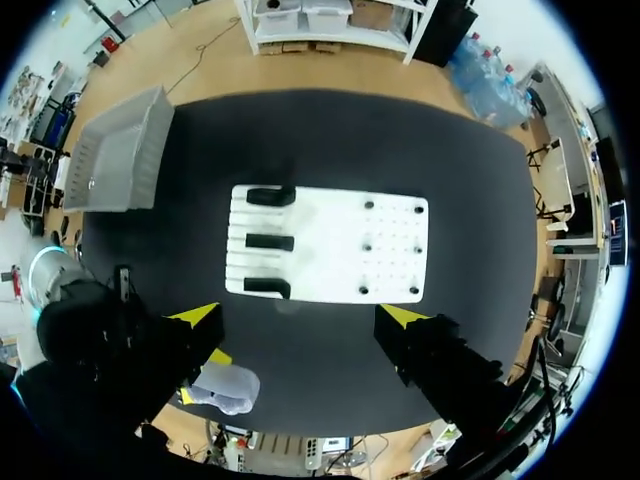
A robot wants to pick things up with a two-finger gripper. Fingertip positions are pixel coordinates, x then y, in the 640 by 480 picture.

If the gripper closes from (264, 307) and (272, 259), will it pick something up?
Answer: Yes

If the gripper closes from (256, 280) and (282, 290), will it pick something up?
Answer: No

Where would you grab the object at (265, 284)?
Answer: [[269, 298], [270, 270]]

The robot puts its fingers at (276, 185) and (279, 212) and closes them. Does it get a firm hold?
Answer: Yes

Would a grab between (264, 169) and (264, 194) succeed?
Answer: No

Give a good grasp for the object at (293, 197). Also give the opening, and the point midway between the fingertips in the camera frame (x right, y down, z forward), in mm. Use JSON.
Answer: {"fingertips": [[272, 216], [273, 182]], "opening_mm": 47, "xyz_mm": [-46, -47, 284]}

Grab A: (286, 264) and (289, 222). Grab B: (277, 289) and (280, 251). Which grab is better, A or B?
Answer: A

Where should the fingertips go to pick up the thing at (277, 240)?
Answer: [[271, 256], [273, 227]]

